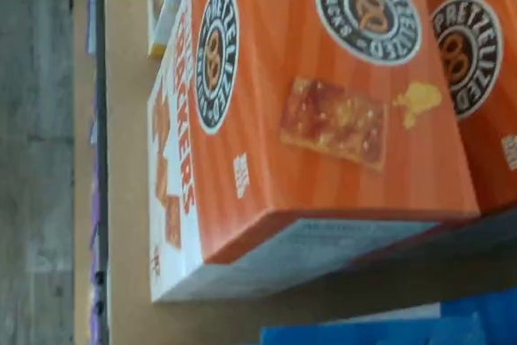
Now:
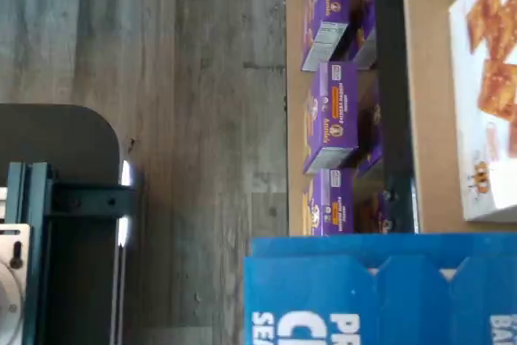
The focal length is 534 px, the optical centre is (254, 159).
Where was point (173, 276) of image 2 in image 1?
out of view
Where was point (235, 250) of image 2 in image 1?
[13, 337]
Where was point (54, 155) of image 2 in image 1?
out of view
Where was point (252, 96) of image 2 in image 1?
[37, 170]
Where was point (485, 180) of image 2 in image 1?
[158, 263]
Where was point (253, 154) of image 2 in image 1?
[37, 232]
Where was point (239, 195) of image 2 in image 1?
[20, 278]
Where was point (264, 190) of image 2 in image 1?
[49, 269]
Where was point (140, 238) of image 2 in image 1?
out of view
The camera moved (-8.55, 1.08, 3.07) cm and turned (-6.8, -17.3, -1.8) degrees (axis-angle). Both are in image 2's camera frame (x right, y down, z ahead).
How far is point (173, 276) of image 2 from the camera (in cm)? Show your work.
Match in image 1: out of view, so can't triangulate
Depth ≈ 99.2 cm
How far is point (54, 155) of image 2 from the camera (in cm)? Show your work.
Match in image 1: out of view, so can't triangulate
Depth ≈ 69.5 cm
